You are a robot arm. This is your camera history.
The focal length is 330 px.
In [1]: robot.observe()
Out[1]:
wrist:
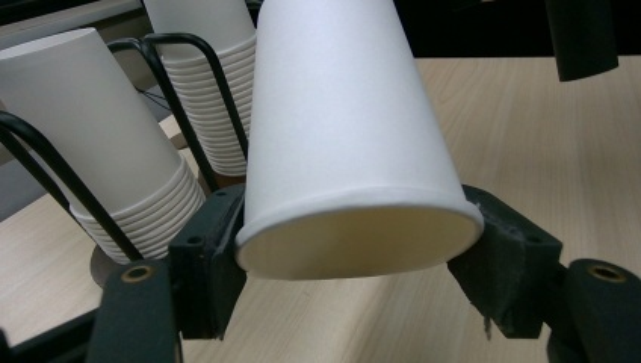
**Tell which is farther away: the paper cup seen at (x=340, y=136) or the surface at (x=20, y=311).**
The surface at (x=20, y=311).

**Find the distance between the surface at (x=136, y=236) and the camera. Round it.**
0.20 m.

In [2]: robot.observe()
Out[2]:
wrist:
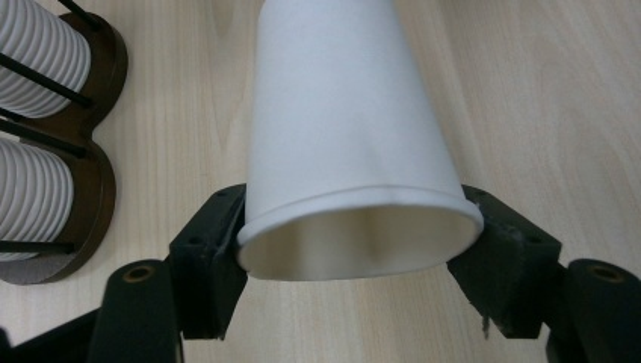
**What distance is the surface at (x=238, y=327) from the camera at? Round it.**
0.18 m.

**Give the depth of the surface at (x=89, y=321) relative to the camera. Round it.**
0.06 m.

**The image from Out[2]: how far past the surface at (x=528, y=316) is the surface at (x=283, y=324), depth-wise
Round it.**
0.11 m.

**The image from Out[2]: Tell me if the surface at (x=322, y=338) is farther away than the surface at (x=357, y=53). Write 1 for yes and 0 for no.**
1

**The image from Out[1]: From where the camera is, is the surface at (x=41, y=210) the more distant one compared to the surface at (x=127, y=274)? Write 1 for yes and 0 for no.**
1

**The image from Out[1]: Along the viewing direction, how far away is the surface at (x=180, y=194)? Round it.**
0.21 m.

